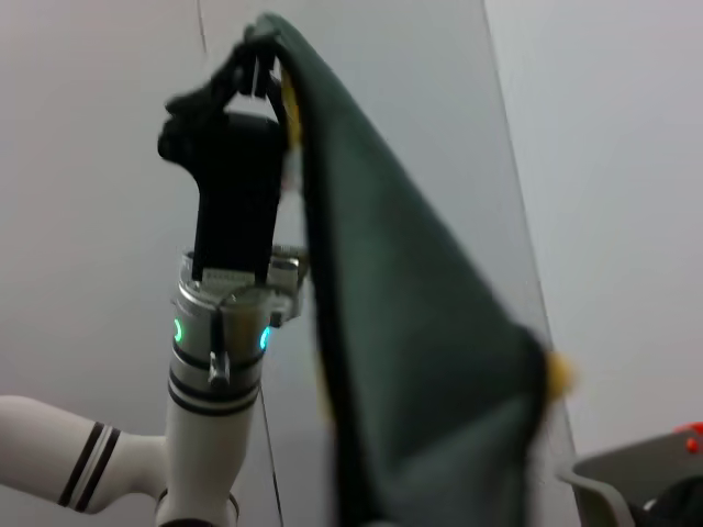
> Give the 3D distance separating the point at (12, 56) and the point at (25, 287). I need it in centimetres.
26.1
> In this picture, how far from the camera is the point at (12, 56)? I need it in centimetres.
75.0
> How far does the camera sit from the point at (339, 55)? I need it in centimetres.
83.4
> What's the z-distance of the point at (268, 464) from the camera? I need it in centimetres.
74.1
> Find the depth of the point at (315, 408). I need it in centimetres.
76.3
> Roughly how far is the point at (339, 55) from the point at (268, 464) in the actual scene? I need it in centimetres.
49.9
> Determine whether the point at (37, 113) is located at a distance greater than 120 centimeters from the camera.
No
